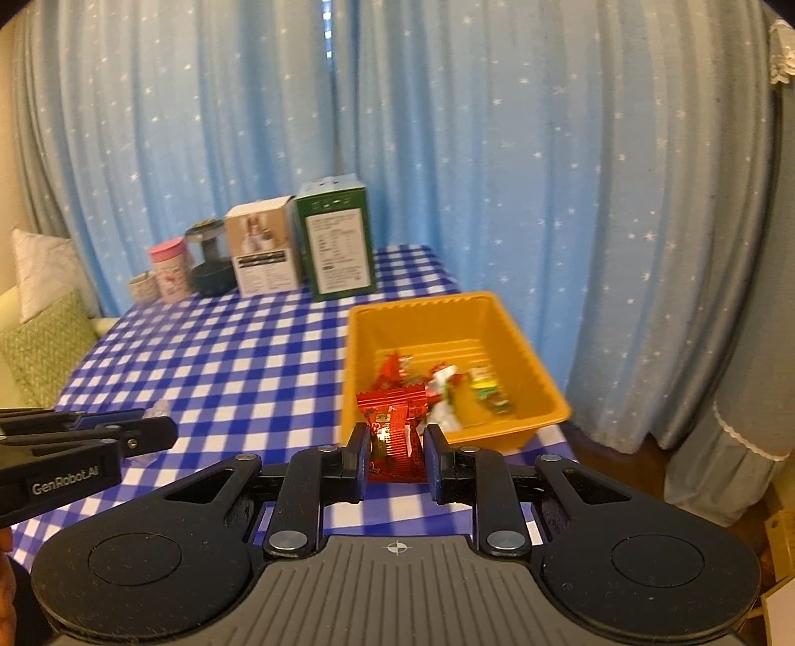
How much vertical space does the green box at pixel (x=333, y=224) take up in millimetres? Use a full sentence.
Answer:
The green box at pixel (x=333, y=224) rises 201 millimetres from the table.
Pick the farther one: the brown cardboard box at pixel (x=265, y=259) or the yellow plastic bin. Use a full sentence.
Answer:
In this photo, of the brown cardboard box at pixel (x=265, y=259) and the yellow plastic bin, the more distant one is the brown cardboard box.
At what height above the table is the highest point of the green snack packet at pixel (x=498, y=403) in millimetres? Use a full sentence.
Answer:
Measured up from the table, the highest point of the green snack packet at pixel (x=498, y=403) is at 16 millimetres.
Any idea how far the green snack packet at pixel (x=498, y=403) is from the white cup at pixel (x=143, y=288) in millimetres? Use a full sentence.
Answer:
The segment joining the green snack packet at pixel (x=498, y=403) and the white cup at pixel (x=143, y=288) has a length of 844 millimetres.
